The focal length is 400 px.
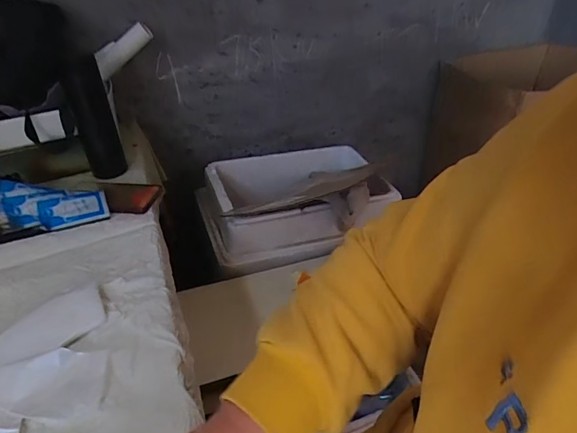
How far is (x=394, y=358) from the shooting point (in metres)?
0.328

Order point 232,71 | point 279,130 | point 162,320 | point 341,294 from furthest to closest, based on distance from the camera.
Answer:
point 279,130, point 232,71, point 162,320, point 341,294

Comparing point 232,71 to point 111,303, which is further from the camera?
point 232,71

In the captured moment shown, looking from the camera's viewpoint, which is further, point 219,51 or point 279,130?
point 279,130

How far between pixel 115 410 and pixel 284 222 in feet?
1.752

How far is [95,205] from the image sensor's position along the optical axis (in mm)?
612

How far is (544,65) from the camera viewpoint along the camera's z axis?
1.170 metres

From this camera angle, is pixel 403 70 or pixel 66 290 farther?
pixel 403 70

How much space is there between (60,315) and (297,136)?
79.3cm

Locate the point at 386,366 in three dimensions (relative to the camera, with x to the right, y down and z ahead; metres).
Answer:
(0.080, 0.122, 0.326)

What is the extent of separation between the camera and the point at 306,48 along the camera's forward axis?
918 millimetres

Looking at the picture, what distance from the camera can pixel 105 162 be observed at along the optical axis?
71.5 cm

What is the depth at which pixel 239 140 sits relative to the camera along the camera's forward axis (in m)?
1.037

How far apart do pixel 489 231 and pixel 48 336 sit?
43.5cm

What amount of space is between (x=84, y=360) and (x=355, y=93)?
0.872 meters

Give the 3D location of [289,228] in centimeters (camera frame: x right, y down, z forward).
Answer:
(0.2, 2.6, 86.8)

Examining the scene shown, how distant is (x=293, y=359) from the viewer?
29.3 cm

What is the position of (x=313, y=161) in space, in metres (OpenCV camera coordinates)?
(0.068, -0.148, 1.077)

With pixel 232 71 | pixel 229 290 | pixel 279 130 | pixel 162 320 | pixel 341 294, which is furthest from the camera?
pixel 279 130

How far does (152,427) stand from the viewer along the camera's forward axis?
0.362m

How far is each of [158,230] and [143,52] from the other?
1.346 feet

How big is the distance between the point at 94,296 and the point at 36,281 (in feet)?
0.299

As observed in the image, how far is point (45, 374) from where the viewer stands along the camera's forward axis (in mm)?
395
